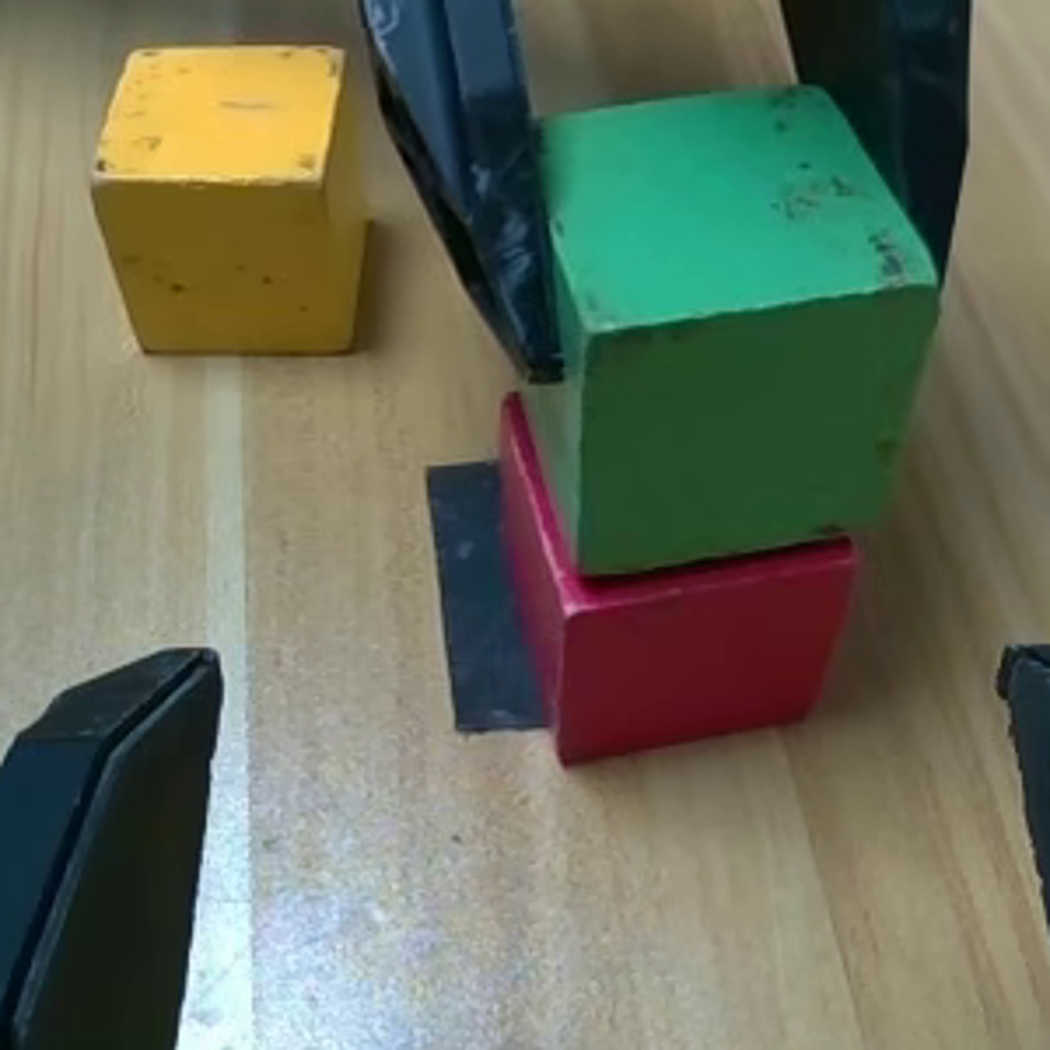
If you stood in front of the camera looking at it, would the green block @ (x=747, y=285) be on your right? no
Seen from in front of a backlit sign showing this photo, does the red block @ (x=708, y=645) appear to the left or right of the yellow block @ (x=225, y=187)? right
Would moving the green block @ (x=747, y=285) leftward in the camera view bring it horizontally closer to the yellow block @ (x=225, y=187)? yes
